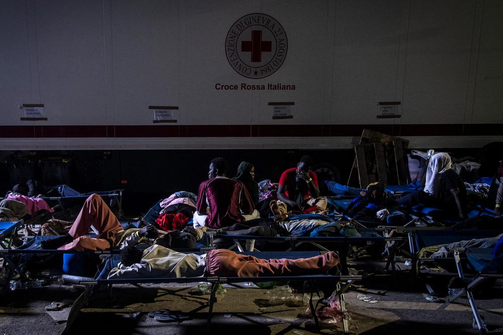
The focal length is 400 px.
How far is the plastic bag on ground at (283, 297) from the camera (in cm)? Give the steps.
Edge pixels: (267, 296), (303, 296)
True span ≈ 35.1 cm
Span in the image = 303 - 267 = 36 px
Distance = focal length * true span / span in the image = 400 * 35.1 / 36 = 390.0 cm
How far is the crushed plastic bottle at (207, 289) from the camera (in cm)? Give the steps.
Edge pixels: (197, 288), (225, 288)
True span ≈ 28.6 cm
Span in the image = 225 - 197 = 28 px
Distance = focal length * true span / span in the image = 400 * 28.6 / 28 = 408.6 cm
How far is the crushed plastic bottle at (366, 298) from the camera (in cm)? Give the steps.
Edge pixels: (356, 295), (378, 302)
True span ≈ 22.4 cm
Span in the image = sqrt((378 - 356)^2 + (302 - 295)^2) = 23 px
Distance = focal length * true span / span in the image = 400 * 22.4 / 23 = 389.6 cm
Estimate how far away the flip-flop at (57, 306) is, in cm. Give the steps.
Edge pixels: (45, 306), (67, 306)
True span ≈ 20.1 cm
Span in the image = 67 - 45 = 22 px
Distance = focal length * true span / span in the image = 400 * 20.1 / 22 = 365.5 cm
